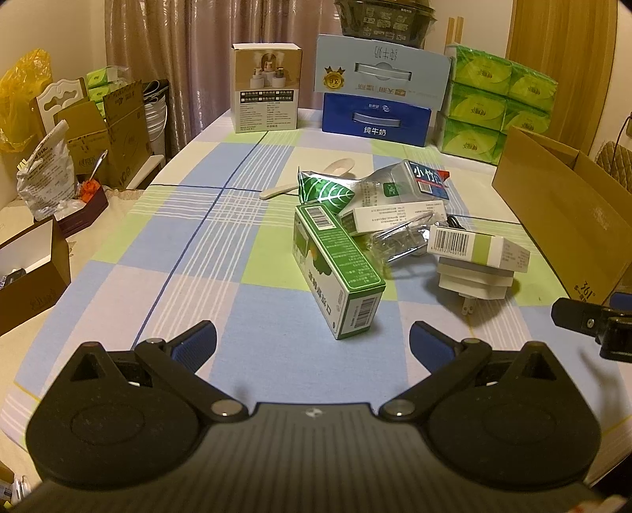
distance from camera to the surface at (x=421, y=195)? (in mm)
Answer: 336
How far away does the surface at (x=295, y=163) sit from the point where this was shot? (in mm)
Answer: 467
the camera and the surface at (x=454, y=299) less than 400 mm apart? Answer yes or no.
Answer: yes
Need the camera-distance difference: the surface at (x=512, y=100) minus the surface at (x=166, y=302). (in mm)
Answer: 218
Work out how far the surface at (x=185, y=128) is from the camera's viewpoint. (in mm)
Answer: 1473
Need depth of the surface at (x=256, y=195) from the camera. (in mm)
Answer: 389
